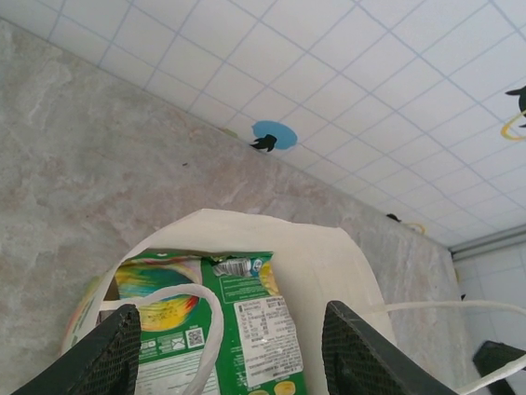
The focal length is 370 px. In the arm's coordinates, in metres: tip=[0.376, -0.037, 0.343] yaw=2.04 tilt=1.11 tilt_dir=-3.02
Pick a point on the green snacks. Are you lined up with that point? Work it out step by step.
Green snacks: at (251, 324)
Going straight down, the gripper lands at: (31, 379)
Error right in the picture ≈ 0.118 m
Error up in the picture ≈ 0.033 m
Picture right, in the arm's axes = (cos(yaw), sin(yaw)) = (cos(2.04), sin(2.04)) = (-0.452, 0.892)
Picture up, in the arm's axes = (-sin(yaw), cos(yaw)) = (-0.892, -0.452)
Move = error right * picture right + error up * picture up = 0.118 * (-0.452, 0.892) + 0.033 * (-0.892, -0.452) = (-0.083, 0.090) m
Goal = tip + move = (0.376, -0.037) + (-0.083, 0.090) = (0.293, 0.053) m
Distance to move = sqrt((-0.083)^2 + 0.090^2) = 0.122 m
Lined up (within 0.02 m)? 0.122 >= 0.02, so no
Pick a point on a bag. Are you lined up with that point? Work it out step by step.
Bag: at (321, 260)
Going straight down, the gripper lands at: (31, 379)
Error right in the picture ≈ 0.157 m
Error up in the picture ≈ 0.079 m
Picture right, in the arm's axes = (cos(yaw), sin(yaw)) = (cos(2.04), sin(2.04)) = (-0.452, 0.892)
Picture up, in the arm's axes = (-sin(yaw), cos(yaw)) = (-0.892, -0.452)
Move = error right * picture right + error up * picture up = 0.157 * (-0.452, 0.892) + 0.079 * (-0.892, -0.452) = (-0.141, 0.104) m
Goal = tip + move = (0.376, -0.037) + (-0.141, 0.104) = (0.235, 0.067) m
Distance to move = sqrt((-0.141)^2 + 0.104^2) = 0.175 m
Lined up (within 0.02 m)? 0.175 >= 0.02, so no
